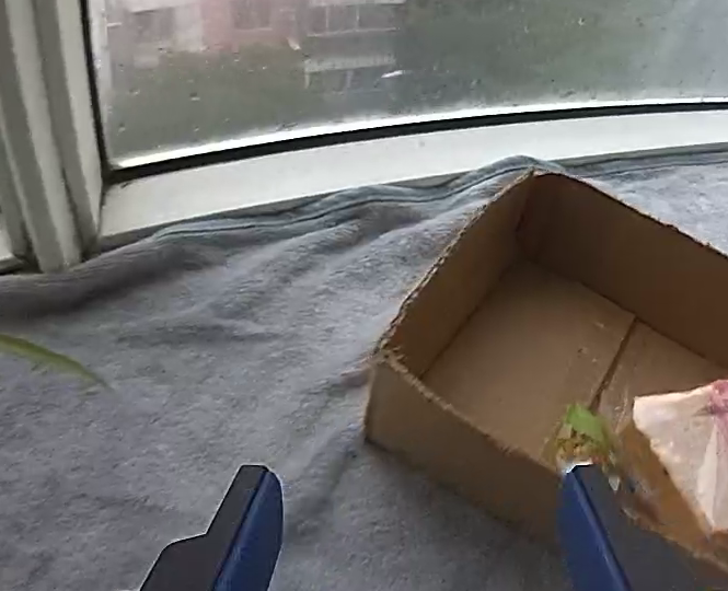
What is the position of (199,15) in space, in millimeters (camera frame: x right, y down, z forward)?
(-88, -146, 325)

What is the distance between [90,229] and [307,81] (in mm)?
149

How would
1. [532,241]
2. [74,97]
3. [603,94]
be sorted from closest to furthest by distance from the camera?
[74,97], [532,241], [603,94]

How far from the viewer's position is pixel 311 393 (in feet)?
1.022

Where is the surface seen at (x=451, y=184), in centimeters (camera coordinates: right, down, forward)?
(5.4, -7.0, 41.5)

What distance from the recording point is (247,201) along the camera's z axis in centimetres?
38.0

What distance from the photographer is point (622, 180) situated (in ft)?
1.501

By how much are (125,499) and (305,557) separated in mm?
81

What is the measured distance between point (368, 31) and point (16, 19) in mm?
203

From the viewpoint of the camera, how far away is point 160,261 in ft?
1.147

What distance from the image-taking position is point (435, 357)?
1.066ft

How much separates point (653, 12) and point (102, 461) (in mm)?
453

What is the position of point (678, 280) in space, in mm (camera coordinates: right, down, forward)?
(170, -9, 338)

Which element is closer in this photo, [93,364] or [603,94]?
[93,364]

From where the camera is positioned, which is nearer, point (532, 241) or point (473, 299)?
point (473, 299)

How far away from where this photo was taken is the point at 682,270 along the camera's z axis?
0.334 meters

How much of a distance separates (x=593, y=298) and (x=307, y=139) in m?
0.196

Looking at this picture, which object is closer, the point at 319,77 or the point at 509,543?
the point at 509,543

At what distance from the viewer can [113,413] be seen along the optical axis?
294 mm

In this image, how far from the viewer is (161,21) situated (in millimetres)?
318

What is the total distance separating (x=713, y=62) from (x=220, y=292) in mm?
433

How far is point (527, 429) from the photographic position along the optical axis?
0.304 m

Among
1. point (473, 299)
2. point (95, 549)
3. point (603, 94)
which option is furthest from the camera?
point (603, 94)
